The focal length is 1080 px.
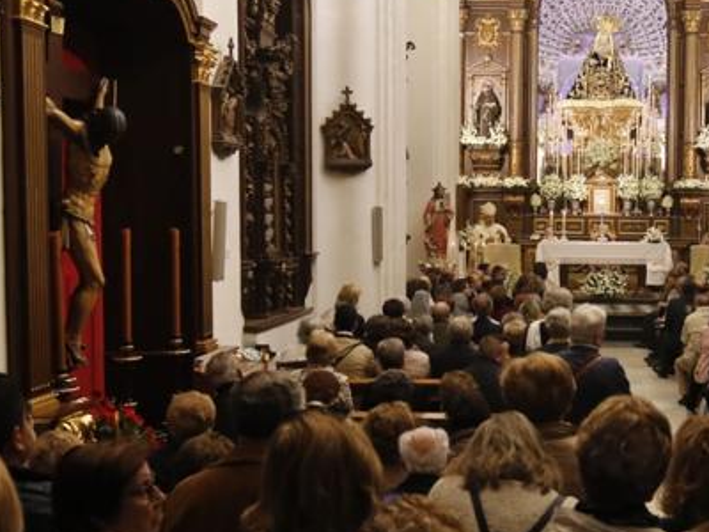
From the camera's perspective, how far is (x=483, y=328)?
32.3 feet

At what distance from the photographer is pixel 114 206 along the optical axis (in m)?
8.71

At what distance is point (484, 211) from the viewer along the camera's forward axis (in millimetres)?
23923

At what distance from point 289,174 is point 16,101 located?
22.3 feet

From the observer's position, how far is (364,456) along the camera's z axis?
106 inches

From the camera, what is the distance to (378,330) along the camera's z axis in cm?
859

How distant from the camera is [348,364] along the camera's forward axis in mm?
7456

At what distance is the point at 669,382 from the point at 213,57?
7793 millimetres

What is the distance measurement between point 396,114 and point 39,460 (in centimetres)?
1212

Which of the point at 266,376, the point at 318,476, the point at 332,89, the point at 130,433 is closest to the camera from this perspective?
the point at 318,476

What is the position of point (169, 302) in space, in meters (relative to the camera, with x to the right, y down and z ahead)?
(-1.39, 0.27, 8.65)

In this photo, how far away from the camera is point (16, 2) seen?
5.87 metres

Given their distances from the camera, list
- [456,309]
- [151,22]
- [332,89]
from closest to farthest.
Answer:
[151,22] < [456,309] < [332,89]

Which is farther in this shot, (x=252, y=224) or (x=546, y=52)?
(x=546, y=52)

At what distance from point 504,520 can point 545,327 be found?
4.39 m

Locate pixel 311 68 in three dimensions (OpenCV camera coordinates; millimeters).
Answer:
(-502, -2361, 13065)

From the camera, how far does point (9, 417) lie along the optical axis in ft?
11.9

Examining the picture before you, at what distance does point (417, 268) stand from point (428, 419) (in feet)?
49.6

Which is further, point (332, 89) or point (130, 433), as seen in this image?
point (332, 89)

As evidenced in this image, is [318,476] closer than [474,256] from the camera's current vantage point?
Yes

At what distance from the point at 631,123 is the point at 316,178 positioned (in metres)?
13.9

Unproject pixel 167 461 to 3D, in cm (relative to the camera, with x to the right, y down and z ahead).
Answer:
(-72, 77, 450)

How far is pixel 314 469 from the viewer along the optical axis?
8.65ft
